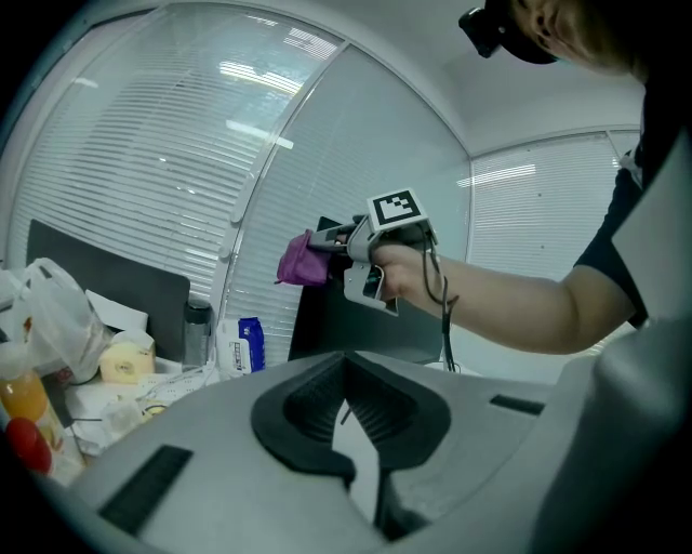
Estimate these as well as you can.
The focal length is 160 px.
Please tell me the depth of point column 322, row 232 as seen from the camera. Roughly 25.3 cm from the viewpoint.
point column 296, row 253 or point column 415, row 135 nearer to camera That's point column 296, row 253.
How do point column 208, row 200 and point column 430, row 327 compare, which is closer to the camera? Point column 208, row 200 is in front.
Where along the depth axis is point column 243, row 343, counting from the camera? I'd estimate 35.2 cm.
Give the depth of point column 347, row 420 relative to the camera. Maybe 33.5 cm.
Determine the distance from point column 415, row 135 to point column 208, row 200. It's about 99.9 cm.
